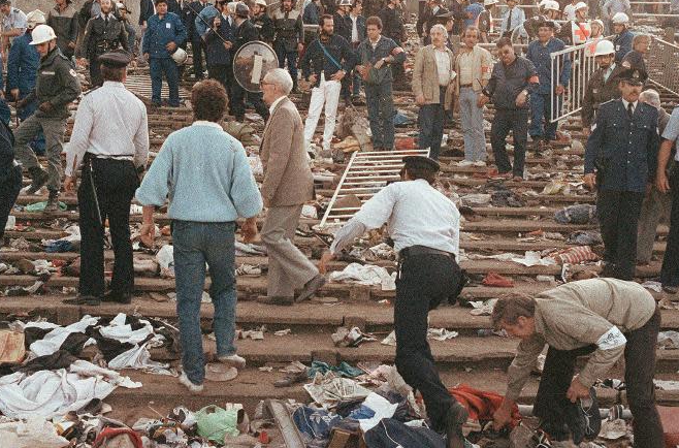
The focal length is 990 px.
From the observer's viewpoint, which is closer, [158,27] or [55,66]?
[55,66]

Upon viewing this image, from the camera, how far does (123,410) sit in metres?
6.82

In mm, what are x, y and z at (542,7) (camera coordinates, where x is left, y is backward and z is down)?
(-3936, -19192, -4196)

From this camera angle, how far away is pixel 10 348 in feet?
24.2

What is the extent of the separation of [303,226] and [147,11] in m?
10.8

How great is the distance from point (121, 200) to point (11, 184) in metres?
0.98

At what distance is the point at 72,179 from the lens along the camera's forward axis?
812 cm

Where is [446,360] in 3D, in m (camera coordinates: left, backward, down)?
(-0.84, -7.76, 1.07)

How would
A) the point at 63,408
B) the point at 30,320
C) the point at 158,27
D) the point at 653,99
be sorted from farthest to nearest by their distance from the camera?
the point at 158,27
the point at 653,99
the point at 30,320
the point at 63,408

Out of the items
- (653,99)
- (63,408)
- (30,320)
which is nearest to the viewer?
(63,408)

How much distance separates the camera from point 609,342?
572 cm

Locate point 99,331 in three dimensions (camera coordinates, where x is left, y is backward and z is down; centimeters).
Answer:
(183, -759, 82)

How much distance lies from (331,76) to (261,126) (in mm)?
1841

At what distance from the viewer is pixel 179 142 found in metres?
6.72

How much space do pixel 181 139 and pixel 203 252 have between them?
2.56 ft

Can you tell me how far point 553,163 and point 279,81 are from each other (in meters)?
7.27

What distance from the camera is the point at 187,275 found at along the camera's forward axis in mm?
6719

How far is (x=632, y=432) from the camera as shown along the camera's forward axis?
6981 mm

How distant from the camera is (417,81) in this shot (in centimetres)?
1327

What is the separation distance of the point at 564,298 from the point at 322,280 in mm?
3036

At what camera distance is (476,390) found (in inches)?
271

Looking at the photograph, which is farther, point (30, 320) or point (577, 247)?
point (577, 247)

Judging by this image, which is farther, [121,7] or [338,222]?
[121,7]
